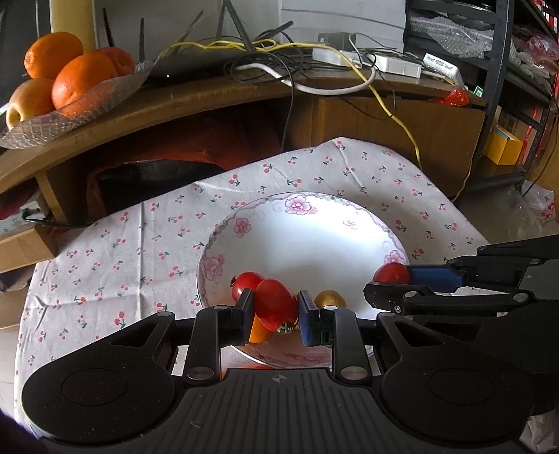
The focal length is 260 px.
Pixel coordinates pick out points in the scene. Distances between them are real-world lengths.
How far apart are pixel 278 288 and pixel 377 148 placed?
0.307 m

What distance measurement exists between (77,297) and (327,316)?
0.275 m

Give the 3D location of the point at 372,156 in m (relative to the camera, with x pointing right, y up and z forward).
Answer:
(0.140, 0.117, 0.357)

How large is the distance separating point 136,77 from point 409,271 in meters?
0.341

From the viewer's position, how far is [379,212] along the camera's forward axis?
0.302 m

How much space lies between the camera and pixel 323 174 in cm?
34.6

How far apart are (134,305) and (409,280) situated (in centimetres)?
24.5

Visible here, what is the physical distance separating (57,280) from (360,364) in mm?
346

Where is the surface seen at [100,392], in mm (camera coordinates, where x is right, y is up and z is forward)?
(-44, -39, 44)

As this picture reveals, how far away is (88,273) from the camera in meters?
0.246

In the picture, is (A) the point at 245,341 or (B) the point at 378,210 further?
(B) the point at 378,210

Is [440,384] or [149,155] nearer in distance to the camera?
[440,384]

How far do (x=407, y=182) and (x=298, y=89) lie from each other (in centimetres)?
19.9

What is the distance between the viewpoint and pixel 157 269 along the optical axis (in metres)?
0.254

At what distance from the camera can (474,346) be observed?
0.064m

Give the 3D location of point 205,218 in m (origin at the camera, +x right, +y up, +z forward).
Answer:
(-0.088, 0.021, 0.305)

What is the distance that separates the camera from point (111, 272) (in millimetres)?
250

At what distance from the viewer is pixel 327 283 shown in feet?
0.771

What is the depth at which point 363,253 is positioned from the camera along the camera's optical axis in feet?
0.817

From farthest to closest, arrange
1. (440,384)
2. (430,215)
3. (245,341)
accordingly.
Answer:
(430,215) → (245,341) → (440,384)

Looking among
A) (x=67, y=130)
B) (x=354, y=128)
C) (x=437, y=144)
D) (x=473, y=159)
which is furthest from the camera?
(x=473, y=159)

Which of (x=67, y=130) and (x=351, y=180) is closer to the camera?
(x=67, y=130)

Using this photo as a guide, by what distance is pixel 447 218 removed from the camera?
0.947 feet
